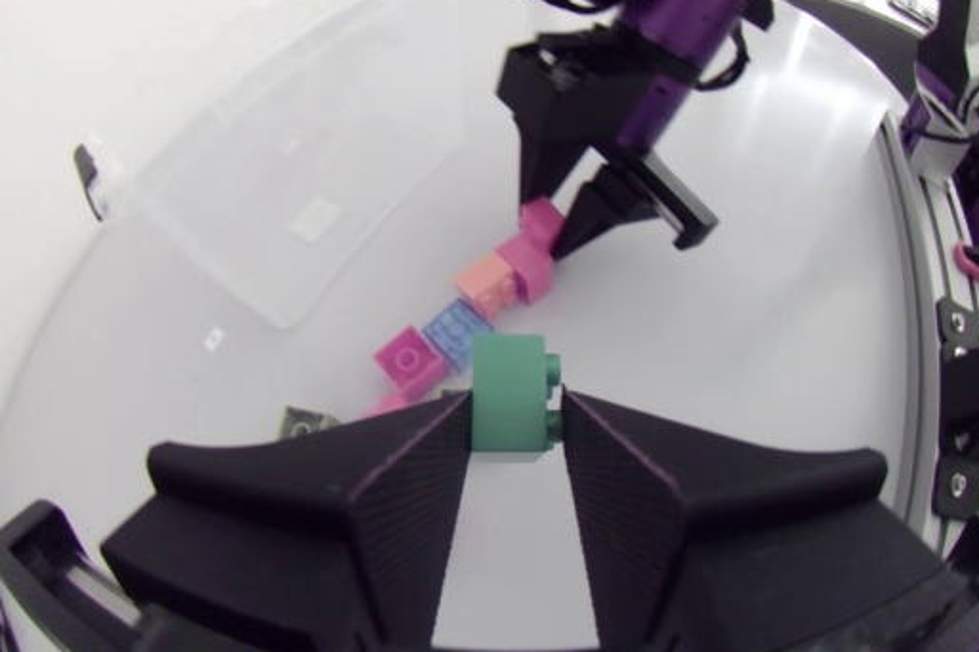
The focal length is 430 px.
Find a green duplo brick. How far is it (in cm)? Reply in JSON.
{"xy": [516, 426], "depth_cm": 10.5}
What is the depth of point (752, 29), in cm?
50.7
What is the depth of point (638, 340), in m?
0.256
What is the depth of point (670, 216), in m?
0.207
